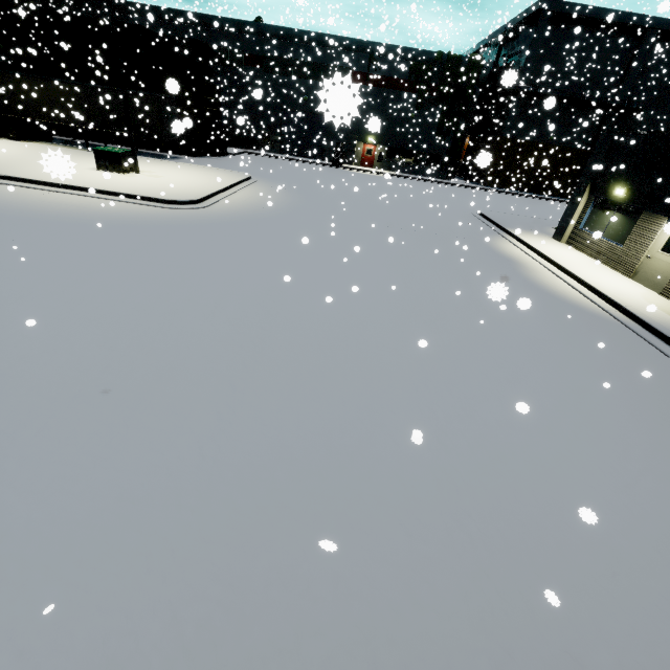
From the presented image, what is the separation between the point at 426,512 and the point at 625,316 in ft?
33.5

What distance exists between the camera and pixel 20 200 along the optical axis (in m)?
12.1

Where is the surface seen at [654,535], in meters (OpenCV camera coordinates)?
(3.96, 2.48, 4.14)

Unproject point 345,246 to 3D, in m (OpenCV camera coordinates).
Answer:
(0.41, -3.33, 12.62)

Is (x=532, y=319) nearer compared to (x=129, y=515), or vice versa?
(x=129, y=515)

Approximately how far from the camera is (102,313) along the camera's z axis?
666 centimetres

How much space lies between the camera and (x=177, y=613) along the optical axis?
2.90 meters

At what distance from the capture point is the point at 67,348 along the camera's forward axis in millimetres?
5648

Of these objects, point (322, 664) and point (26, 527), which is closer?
point (322, 664)

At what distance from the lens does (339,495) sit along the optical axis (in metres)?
4.03

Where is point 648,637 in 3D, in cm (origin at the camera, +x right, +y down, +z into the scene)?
(301, 290, 322)

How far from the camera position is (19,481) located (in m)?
3.68

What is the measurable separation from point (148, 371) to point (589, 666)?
248 inches

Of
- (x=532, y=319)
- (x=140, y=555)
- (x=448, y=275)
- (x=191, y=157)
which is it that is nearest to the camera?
(x=140, y=555)

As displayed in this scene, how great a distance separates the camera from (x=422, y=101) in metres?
34.7

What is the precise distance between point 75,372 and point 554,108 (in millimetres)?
46671

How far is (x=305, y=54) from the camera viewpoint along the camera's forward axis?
3338cm

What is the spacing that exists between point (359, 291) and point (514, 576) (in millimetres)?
6945

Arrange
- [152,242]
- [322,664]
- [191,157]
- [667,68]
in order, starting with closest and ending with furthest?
1. [322,664]
2. [152,242]
3. [191,157]
4. [667,68]

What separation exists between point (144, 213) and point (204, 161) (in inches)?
668

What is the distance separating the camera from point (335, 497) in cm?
400

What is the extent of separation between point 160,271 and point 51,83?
84.7 ft

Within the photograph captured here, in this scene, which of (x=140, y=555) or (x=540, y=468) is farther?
(x=540, y=468)
